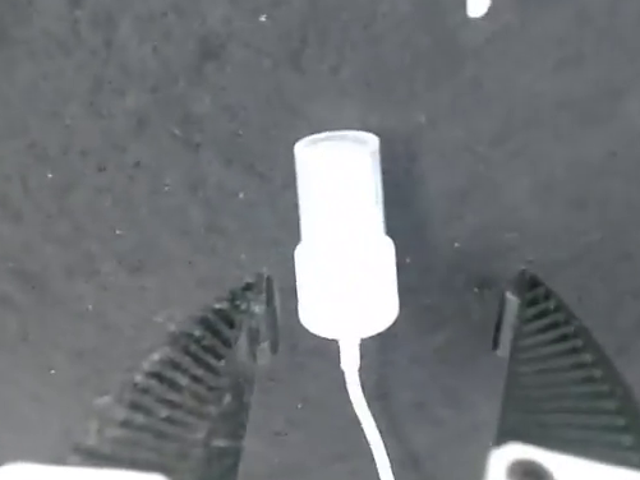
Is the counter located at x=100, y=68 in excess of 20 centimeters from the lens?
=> nope
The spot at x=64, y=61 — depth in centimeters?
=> 12.7
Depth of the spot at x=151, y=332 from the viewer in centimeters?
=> 16.2
